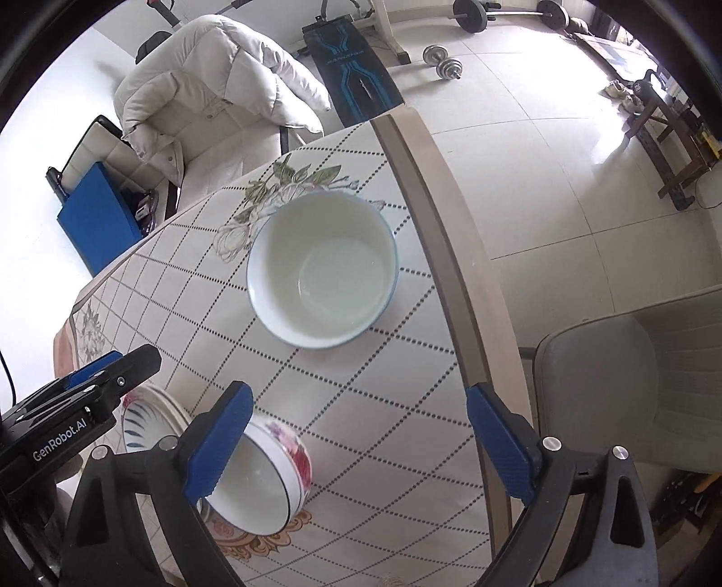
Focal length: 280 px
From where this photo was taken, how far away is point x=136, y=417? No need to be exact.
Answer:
About 0.28 meters.
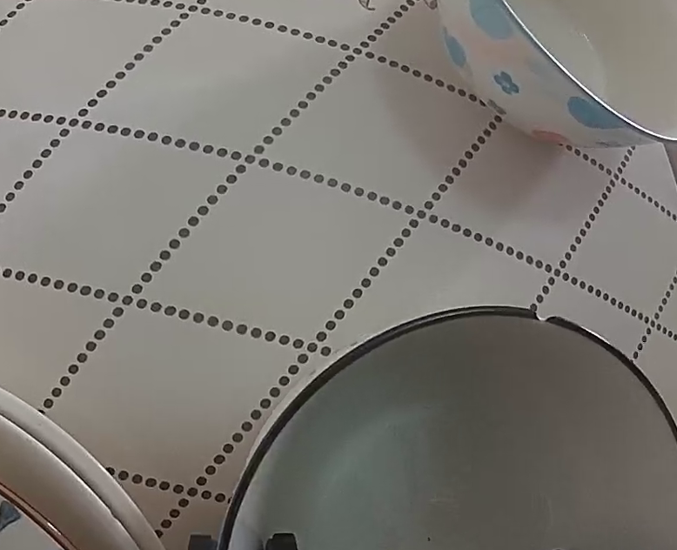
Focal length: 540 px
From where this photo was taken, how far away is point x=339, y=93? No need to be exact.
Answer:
About 0.19 meters.
